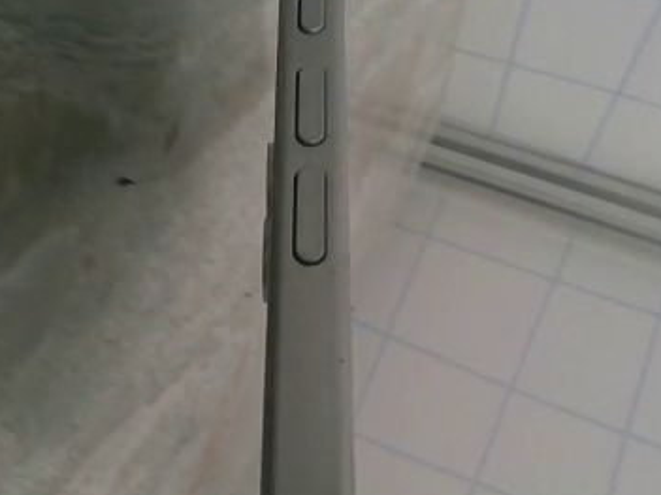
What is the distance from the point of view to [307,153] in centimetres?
8.3

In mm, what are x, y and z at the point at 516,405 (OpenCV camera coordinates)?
(128, 109, 507)

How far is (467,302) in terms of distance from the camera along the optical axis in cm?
54.3

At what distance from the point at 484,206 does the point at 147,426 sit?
0.44 metres

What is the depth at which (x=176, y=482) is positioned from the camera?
0.22 meters

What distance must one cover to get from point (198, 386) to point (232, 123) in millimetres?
82

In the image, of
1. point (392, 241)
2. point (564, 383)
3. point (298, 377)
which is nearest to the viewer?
point (298, 377)

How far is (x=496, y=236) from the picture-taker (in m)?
0.57

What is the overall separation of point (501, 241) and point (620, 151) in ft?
0.33

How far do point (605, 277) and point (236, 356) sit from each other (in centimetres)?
39.1

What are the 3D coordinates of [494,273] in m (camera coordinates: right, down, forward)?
(0.120, 0.020, 0.553)

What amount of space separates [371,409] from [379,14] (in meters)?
0.31

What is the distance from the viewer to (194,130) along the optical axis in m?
0.15

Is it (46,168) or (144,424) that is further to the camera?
(144,424)

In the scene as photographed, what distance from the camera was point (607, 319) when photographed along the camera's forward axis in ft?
1.76

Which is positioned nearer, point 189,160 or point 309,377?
point 309,377

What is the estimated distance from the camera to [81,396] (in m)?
0.14

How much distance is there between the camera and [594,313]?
0.54 m

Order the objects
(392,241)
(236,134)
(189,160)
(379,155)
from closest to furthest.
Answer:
(189,160) < (236,134) < (379,155) < (392,241)

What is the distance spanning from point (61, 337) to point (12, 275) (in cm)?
2.3

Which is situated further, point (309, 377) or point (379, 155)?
point (379, 155)

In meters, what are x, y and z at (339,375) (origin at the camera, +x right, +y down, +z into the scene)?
(0.001, 0.012, 0.070)

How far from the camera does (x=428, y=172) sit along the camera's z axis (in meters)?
0.58
